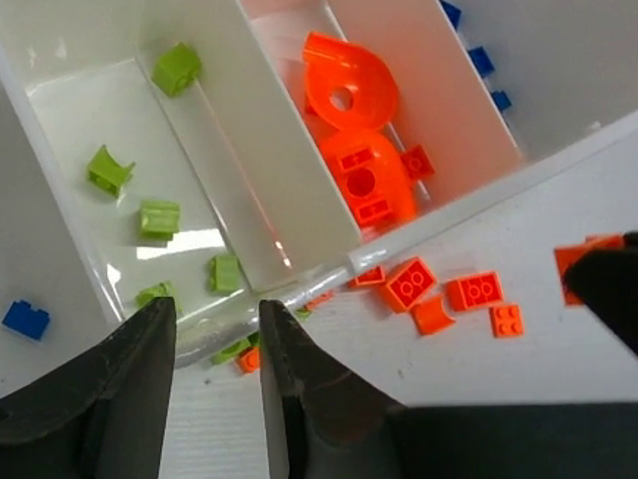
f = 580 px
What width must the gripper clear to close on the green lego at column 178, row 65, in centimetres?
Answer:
2.3cm
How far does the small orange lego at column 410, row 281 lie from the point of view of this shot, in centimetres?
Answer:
27.1cm
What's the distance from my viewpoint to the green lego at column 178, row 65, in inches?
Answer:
10.0in
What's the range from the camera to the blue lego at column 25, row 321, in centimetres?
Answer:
22.3cm
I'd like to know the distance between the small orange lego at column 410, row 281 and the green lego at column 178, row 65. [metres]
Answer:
0.146m
